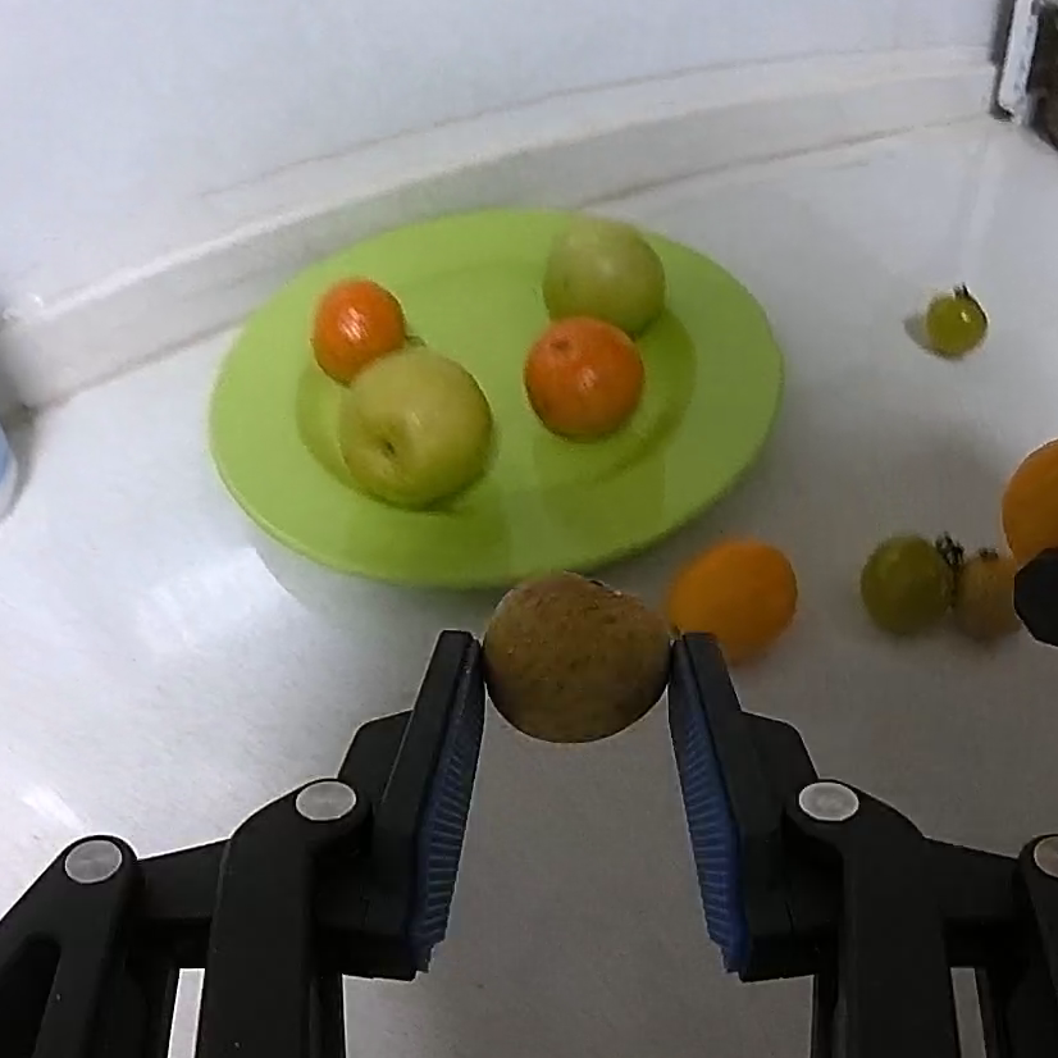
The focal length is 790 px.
After a 180-degree roll of the camera about its lens axis, is the small brown fruit near <579, 659> pictured to the right or left of the small brownish fruit near <983, 596>?
A. right
B. left
A. right
In a mirrored copy of this image, which would be further left, the small brown fruit near <579, 659> or the small brownish fruit near <983, 596>?
A. the small brown fruit
B. the small brownish fruit
B. the small brownish fruit
Where should a robot be, right or left of the green plate near <710, 406>, to pull it away from the side edge of the picture it's nearest?
A. right
B. left
B. left
If the robot was trying to centre the green plate near <710, 406>, did its aim overshoot to the right?
A. yes
B. no
B. no
